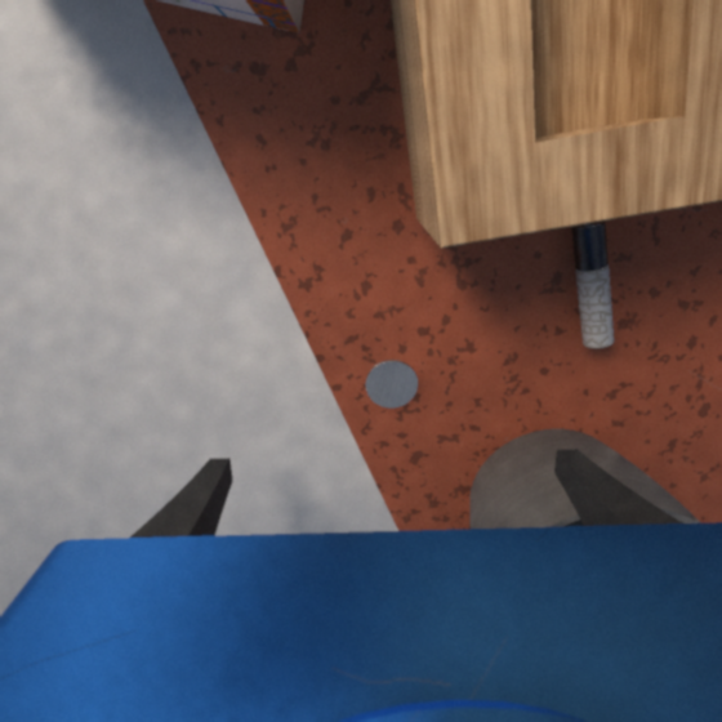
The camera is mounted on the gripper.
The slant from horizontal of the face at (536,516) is 88°.
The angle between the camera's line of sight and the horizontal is 67°.
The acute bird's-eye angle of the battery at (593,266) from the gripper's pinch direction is 77°.
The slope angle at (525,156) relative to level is 0°.
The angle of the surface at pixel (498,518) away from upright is 5°.
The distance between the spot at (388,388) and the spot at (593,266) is 3 in.
